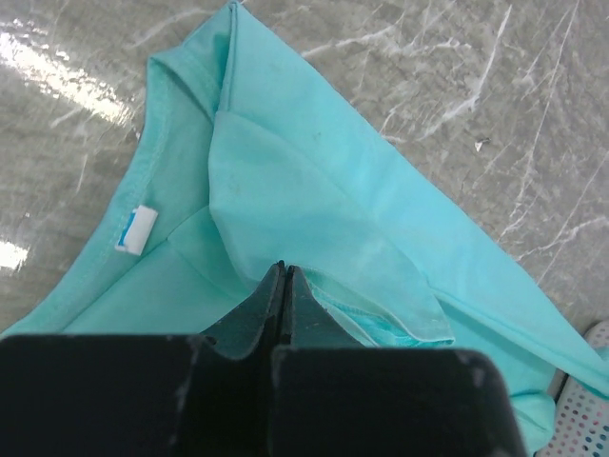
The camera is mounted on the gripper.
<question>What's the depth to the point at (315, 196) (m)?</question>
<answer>about 0.241 metres</answer>
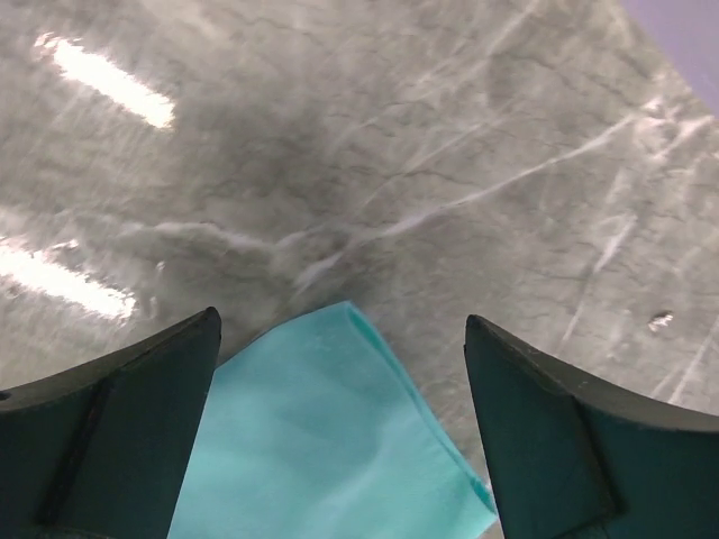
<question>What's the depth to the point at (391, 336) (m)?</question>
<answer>about 0.188 metres</answer>
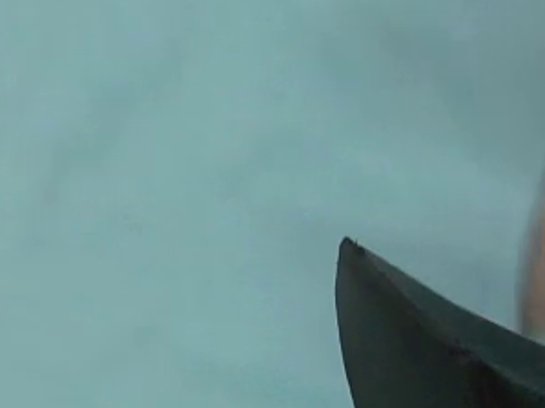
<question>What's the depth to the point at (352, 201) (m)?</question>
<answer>about 0.275 metres</answer>
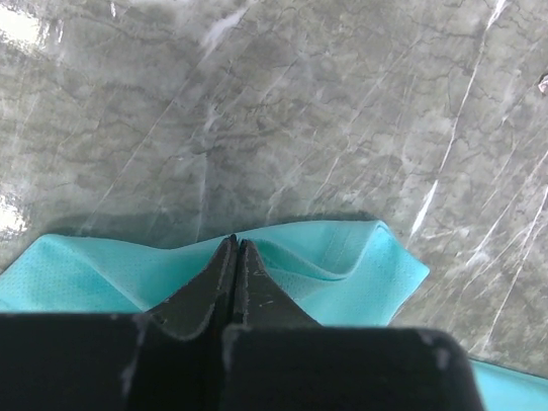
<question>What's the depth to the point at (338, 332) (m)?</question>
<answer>about 0.034 metres</answer>
